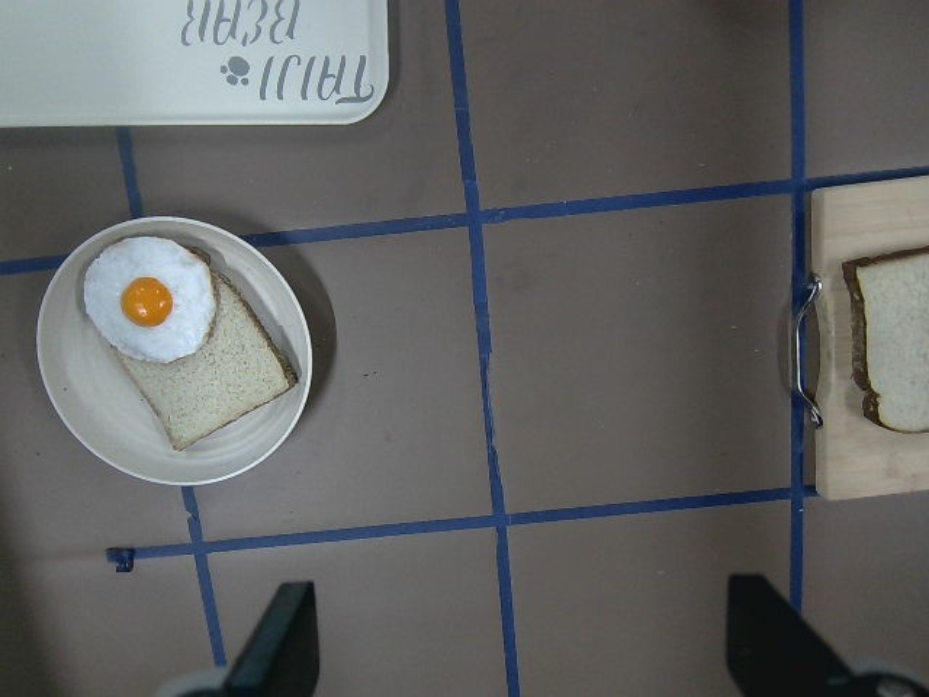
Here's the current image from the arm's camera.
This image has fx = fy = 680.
**Question:** Please report the up or down distance, in the wrist camera image, between the gripper's pointing line and the bread @ (889, 283). In m, please. Positive means down.
**Answer:** -0.068

**Question:** What's the remaining forward stroke to the bread @ (889, 283)? In m, please.
**Answer:** 0.326

**Question:** Relative to my gripper, is the bread @ (889, 283) on the left or the right?
**Answer:** right

